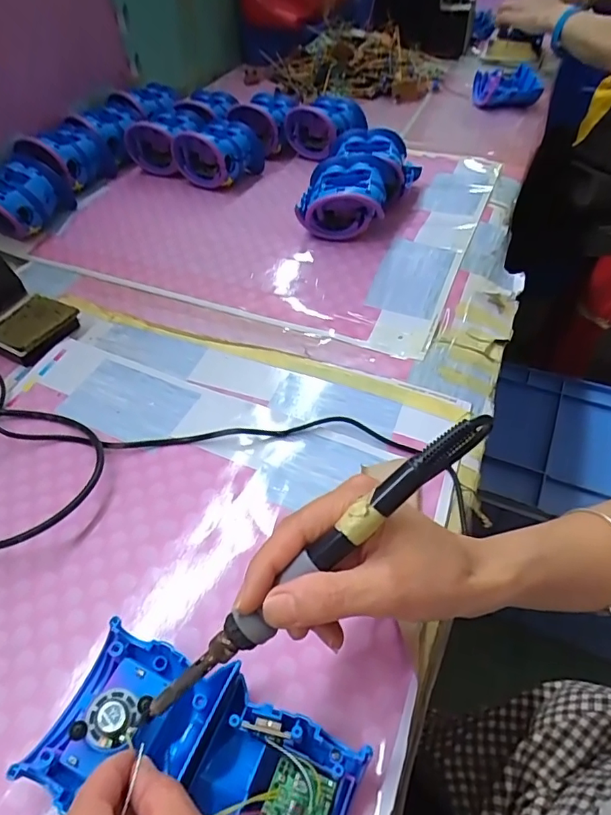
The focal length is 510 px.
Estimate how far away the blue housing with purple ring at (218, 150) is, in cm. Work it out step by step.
Edge pixels: (178, 167), (261, 141)
True span ~ 11.3 cm
Span in pixels = sqrt((261 - 178)**2 + (167 - 141)**2) = 87 px
Depth = focal length * true span / span in pixels = 510 * 11.3 / 87 = 66.2 cm
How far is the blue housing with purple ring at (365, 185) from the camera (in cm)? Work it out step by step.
Edge pixels: (398, 135), (310, 233)
True span ~ 15.3 cm
Span in pixels = sqrt((398 - 310)**2 + (233 - 135)**2) = 132 px
Depth = focal length * true span / span in pixels = 510 * 15.3 / 132 = 59.1 cm
